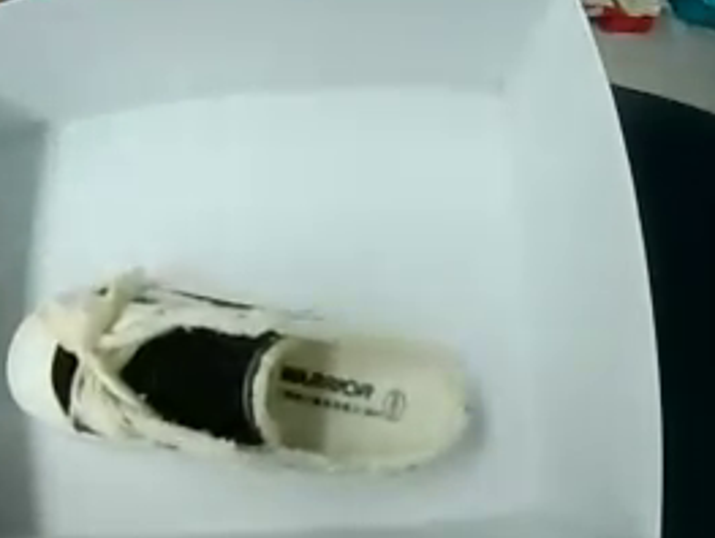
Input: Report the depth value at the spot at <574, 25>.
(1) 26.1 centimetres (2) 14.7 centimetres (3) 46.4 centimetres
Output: 1
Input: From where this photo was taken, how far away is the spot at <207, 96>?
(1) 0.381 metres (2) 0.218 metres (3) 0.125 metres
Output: 1
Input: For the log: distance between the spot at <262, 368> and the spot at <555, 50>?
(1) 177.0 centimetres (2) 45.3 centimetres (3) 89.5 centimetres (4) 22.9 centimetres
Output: 4
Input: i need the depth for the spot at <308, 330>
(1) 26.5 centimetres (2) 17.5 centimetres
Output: 1
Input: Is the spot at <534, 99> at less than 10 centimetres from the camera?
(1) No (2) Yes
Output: 1
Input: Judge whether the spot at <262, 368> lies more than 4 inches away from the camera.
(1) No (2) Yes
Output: 2
